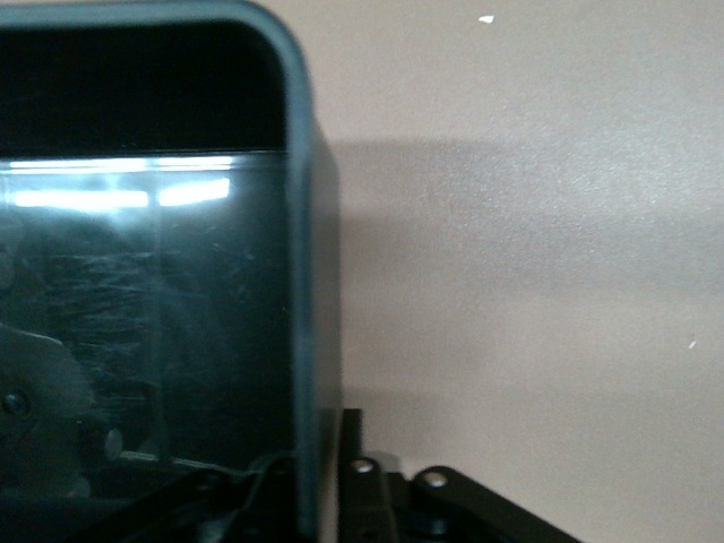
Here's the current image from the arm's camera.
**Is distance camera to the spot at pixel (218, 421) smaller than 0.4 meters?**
yes

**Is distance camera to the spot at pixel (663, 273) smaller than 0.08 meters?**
no

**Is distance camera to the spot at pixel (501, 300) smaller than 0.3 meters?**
yes

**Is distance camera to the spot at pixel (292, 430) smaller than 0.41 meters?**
yes

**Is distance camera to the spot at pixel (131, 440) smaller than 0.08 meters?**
no

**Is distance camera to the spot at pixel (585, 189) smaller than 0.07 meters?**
no

